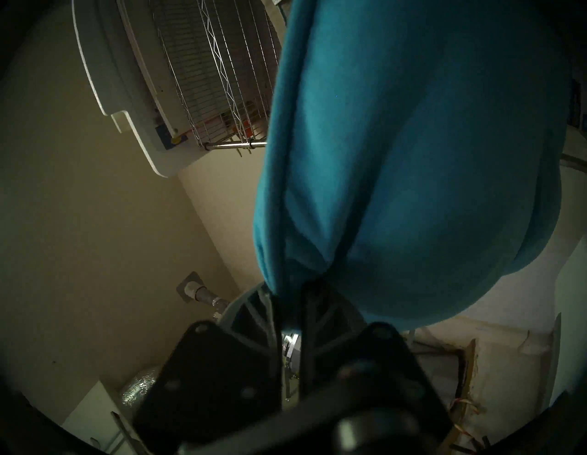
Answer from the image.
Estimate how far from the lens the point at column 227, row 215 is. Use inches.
~80.0 inches
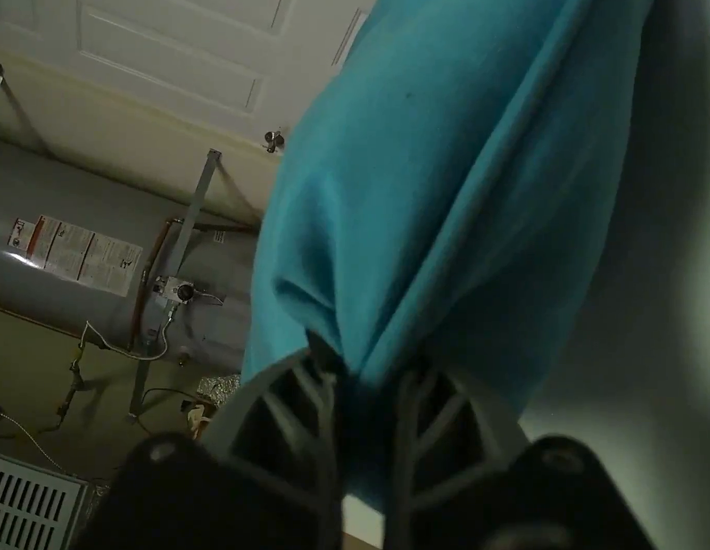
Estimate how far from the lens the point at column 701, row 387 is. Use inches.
~5.7 inches
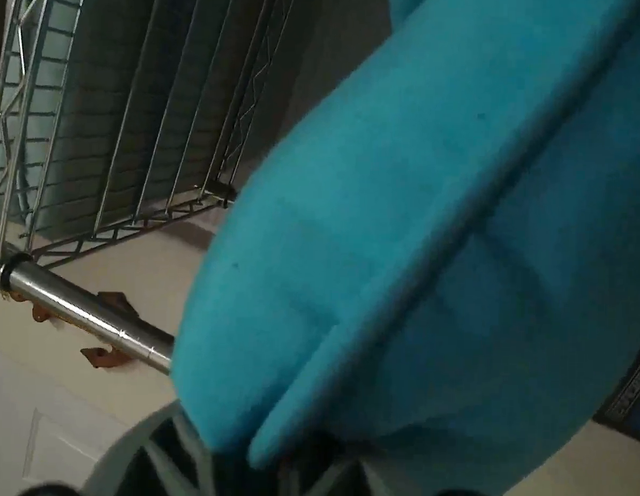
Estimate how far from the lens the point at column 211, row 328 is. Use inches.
~3.7 inches
